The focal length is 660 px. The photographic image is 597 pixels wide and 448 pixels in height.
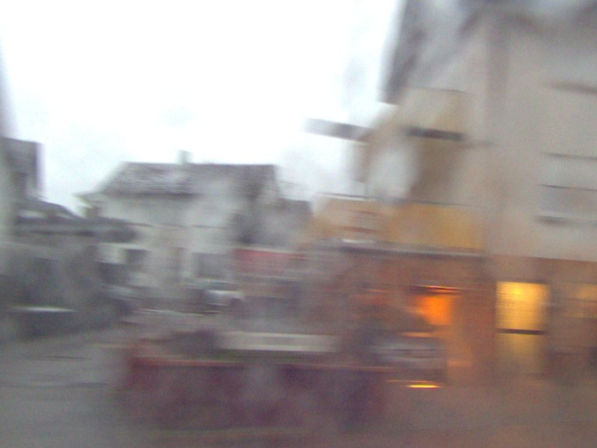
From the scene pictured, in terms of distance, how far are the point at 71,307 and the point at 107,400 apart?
10137 millimetres

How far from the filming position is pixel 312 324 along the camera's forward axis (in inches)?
274

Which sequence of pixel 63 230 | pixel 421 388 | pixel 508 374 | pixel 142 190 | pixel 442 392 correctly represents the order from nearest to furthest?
pixel 442 392 < pixel 421 388 < pixel 508 374 < pixel 63 230 < pixel 142 190

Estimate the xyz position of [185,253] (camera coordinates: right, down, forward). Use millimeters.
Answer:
(-1669, 430, 9841)

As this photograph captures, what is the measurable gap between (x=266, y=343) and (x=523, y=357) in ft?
30.0

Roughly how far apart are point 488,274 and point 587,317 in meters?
2.49

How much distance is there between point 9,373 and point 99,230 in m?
10.8

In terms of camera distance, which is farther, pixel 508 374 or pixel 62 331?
pixel 62 331

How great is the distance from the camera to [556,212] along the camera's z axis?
570 inches

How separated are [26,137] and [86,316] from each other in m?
36.3

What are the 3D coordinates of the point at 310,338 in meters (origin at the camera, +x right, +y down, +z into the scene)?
(0.13, 1.16, 6.90)

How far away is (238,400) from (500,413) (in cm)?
380

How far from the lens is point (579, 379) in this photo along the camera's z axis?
495 inches

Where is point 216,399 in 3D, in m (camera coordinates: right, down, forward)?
(-0.84, 1.73, 6.69)

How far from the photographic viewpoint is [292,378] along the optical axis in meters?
7.10

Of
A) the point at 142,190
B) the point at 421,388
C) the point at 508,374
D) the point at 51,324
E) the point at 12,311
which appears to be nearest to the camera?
the point at 421,388

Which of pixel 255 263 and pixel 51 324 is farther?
pixel 51 324

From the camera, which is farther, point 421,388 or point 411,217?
point 411,217

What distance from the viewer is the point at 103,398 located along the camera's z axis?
26.2 ft

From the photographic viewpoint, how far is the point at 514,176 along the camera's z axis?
47.3 feet

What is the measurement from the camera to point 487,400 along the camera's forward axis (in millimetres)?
9490

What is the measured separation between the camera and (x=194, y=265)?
9.81 metres

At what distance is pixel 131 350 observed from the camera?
25.4ft
